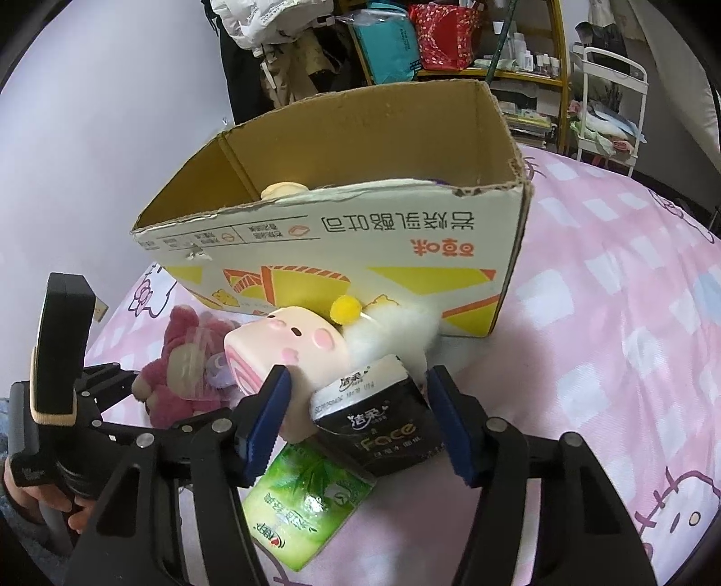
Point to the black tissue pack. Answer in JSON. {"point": [383, 419]}
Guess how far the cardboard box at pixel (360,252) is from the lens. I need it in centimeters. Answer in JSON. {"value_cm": 11.4}
